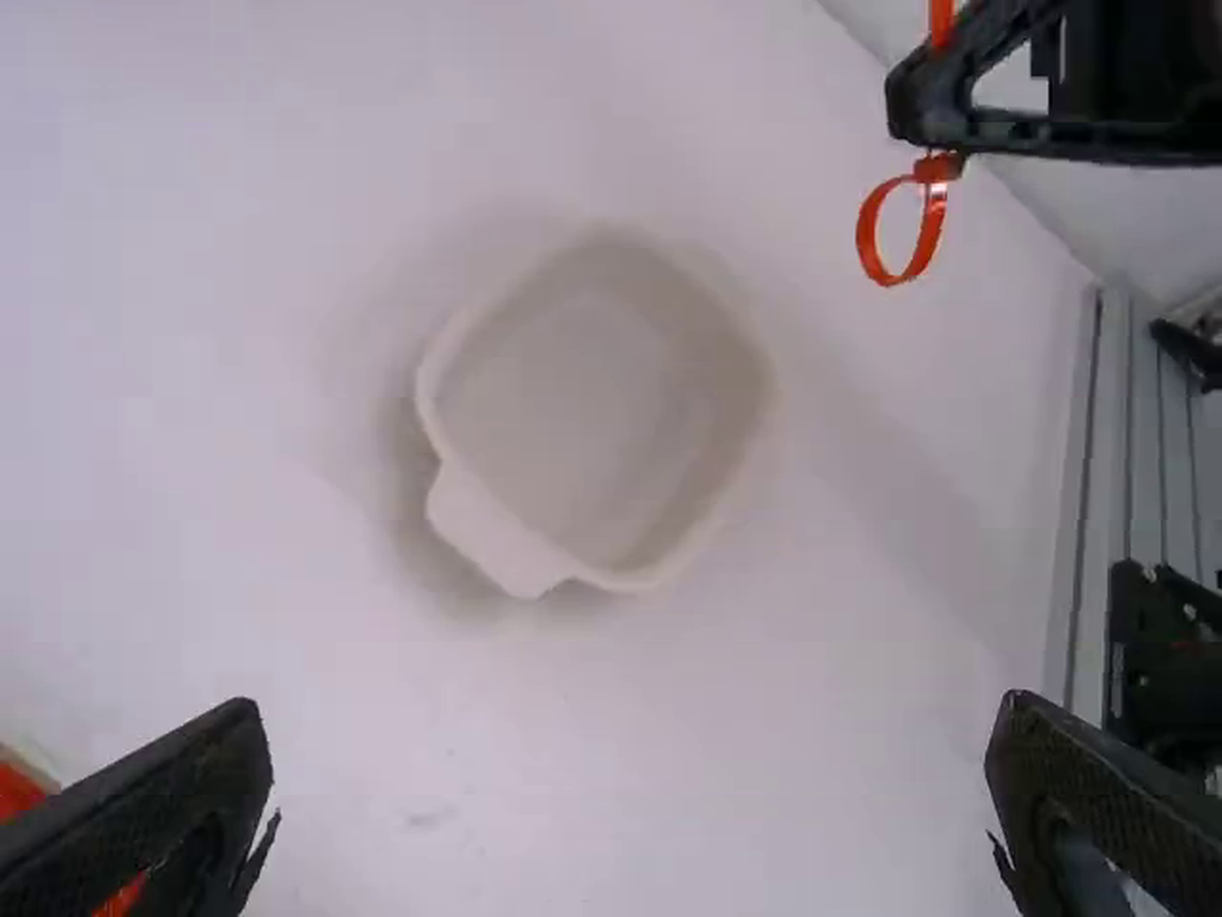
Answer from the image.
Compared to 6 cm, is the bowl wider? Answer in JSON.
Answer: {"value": true}
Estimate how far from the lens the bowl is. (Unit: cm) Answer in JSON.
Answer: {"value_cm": 38}
